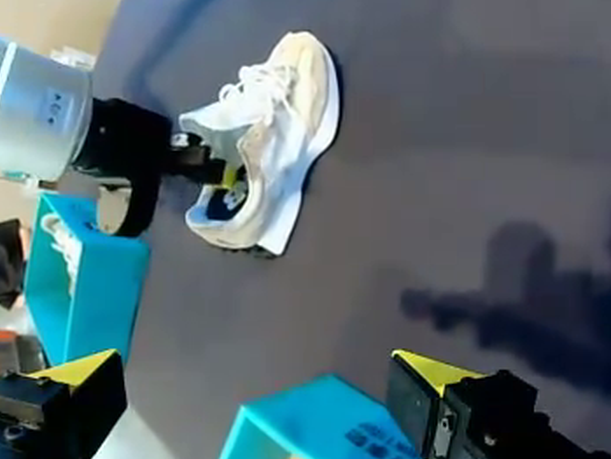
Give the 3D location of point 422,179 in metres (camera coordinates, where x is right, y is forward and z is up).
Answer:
(0.124, 0.372, 0.051)

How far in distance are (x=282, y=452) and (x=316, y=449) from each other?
6.30 inches

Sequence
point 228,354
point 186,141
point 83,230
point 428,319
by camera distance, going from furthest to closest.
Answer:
1. point 83,230
2. point 228,354
3. point 428,319
4. point 186,141

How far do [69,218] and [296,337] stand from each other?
20.08 inches

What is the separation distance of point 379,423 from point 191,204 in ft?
1.422

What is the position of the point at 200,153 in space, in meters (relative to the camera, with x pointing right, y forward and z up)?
(-0.091, 0.310, 0.067)

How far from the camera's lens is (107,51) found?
92.4cm

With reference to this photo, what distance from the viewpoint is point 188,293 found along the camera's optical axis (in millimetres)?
564

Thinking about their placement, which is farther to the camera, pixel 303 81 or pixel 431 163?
pixel 303 81

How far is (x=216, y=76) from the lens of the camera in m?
0.583

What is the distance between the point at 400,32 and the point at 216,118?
24.8 centimetres

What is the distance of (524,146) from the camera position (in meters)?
0.311

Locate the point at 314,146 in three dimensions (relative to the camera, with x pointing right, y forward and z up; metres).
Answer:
(0.011, 0.426, 0.097)

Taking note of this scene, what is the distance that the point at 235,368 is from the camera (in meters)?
0.491

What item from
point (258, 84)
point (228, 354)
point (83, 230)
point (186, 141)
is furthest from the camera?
point (83, 230)

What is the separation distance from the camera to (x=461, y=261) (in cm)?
34.1

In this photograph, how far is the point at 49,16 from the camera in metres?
1.516

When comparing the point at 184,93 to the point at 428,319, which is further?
the point at 184,93

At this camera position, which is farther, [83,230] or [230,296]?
[83,230]

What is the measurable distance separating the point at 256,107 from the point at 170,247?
33.6cm

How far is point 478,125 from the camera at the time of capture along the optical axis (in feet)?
1.114

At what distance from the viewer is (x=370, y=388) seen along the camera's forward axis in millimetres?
377

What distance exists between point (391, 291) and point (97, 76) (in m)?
1.064
